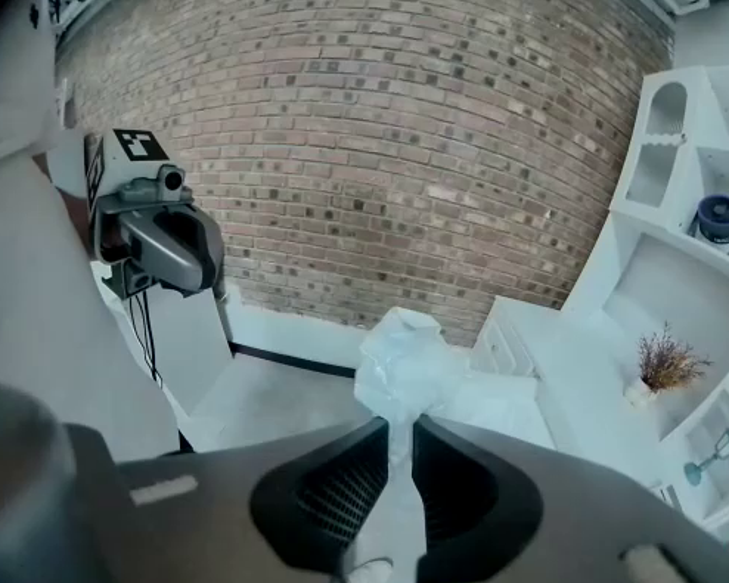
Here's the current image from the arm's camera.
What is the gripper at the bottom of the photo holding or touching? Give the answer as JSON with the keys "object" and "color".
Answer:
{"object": "crumpled, thin sheet-like material", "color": "white"}
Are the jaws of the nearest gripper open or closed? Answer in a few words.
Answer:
Nearly closed
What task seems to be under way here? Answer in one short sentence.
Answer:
A crumpled, whitish item is being picked up or moved.
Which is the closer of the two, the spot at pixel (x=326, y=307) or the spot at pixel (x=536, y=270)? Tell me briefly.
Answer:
The spot at pixel (x=536, y=270) is the nearer one.
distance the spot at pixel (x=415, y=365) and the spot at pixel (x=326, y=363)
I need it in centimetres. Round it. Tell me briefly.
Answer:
About 131cm.
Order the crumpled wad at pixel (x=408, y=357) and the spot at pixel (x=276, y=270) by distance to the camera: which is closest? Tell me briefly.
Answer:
It looks like the crumpled wad at pixel (x=408, y=357) is nearer.
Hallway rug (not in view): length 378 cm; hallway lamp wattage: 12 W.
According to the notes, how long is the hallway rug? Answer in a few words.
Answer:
378 cm
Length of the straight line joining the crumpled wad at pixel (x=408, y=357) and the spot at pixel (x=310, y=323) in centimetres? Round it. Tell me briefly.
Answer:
The distance is about 119cm.
